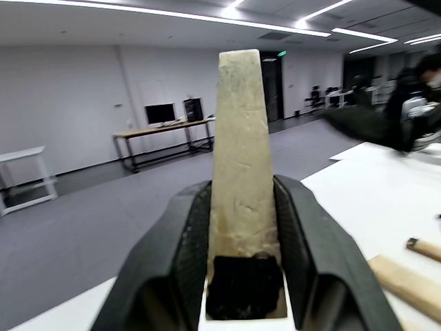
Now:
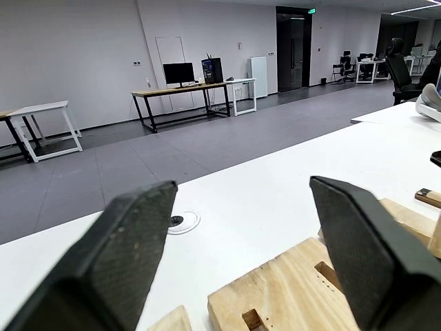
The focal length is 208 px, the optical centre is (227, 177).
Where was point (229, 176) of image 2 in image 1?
hidden
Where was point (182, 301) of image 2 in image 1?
out of view
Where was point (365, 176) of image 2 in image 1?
[355, 226]
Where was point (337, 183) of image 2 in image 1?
on the gripper
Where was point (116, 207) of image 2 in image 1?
on the gripper
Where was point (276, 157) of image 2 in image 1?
hidden
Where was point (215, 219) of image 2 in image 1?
hidden
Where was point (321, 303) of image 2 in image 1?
out of view
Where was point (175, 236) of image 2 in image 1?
hidden
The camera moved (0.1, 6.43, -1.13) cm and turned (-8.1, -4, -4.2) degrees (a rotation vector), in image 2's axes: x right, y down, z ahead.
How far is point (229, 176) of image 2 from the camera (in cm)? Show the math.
Same point in image 1: hidden, so can't triangulate
Estimated depth: about 49.9 cm
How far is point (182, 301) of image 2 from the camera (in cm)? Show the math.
Same point in image 1: out of view, so can't triangulate
Estimated depth: about 22.9 cm
